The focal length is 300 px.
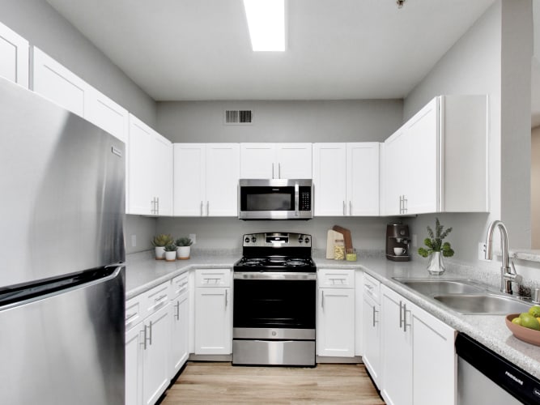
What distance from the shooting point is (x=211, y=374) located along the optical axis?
264 cm

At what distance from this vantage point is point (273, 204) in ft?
10.5

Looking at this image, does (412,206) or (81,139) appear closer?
(81,139)

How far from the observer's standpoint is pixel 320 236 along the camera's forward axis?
3.51m

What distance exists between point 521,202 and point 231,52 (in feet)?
7.93

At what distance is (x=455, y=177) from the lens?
196 centimetres

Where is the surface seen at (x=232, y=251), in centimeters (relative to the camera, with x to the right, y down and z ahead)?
(-44, 58, 357)

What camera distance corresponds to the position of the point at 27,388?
2.19ft

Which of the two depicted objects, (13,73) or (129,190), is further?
(129,190)

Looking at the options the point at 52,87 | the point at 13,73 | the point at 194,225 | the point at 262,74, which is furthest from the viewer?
the point at 194,225

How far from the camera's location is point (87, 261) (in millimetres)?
902

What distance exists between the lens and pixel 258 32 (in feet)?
7.37

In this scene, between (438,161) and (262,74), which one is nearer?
(438,161)

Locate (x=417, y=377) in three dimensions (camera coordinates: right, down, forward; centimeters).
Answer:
(81, 97, 162)

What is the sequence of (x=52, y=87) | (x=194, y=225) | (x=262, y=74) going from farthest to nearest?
1. (x=194, y=225)
2. (x=262, y=74)
3. (x=52, y=87)

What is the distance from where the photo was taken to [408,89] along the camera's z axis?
3227 mm

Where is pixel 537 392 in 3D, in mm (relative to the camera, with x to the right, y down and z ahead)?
(787, 557, 851)

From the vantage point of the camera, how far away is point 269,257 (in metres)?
3.40

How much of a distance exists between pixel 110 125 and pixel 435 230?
280 centimetres

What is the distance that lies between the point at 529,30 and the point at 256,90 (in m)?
2.32

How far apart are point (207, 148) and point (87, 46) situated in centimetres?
135

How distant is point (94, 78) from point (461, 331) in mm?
3010

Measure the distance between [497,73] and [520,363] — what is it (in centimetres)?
179
